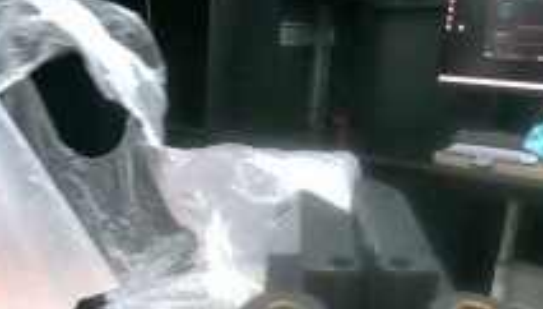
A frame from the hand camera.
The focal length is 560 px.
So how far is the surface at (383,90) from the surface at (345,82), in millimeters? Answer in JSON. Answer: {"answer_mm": 155}
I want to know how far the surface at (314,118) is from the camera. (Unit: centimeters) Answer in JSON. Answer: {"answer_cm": 212.1}
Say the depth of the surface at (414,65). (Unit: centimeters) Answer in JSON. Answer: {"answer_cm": 193.5}
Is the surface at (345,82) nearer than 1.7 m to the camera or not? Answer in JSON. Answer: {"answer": false}
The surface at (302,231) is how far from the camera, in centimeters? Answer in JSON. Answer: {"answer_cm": 9.2}
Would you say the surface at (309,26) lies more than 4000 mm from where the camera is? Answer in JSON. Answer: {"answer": false}
